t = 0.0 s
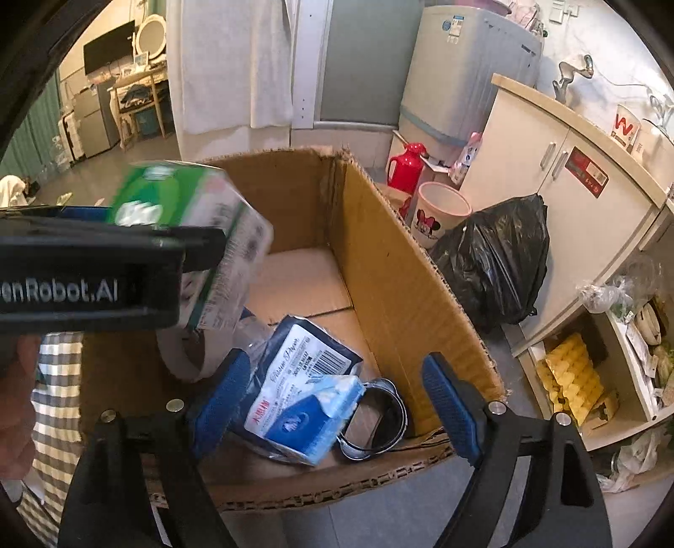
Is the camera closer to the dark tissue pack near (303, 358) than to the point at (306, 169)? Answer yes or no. yes
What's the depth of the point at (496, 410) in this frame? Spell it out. seven centimetres
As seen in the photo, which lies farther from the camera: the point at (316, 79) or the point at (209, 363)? the point at (316, 79)
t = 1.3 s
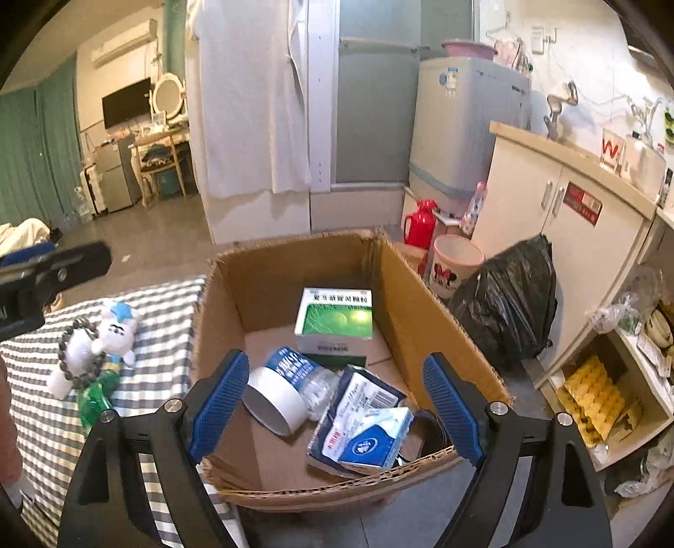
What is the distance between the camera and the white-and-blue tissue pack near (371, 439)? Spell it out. twenty-one centimetres
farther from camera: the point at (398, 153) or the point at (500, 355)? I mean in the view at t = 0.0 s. the point at (398, 153)
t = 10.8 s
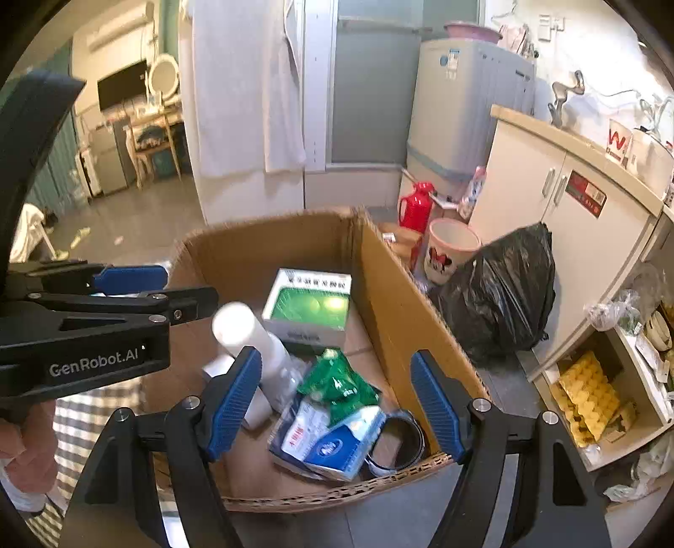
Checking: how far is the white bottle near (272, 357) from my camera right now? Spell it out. twenty centimetres
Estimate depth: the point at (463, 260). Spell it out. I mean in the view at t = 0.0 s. seventy-seven centimetres
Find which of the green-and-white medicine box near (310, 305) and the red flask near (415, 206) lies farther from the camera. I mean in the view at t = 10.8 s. the red flask
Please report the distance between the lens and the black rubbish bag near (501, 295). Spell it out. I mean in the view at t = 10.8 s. seventy centimetres
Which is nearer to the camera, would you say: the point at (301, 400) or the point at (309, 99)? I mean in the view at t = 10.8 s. the point at (301, 400)
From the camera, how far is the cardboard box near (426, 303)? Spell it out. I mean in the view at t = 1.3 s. twenty-six centimetres
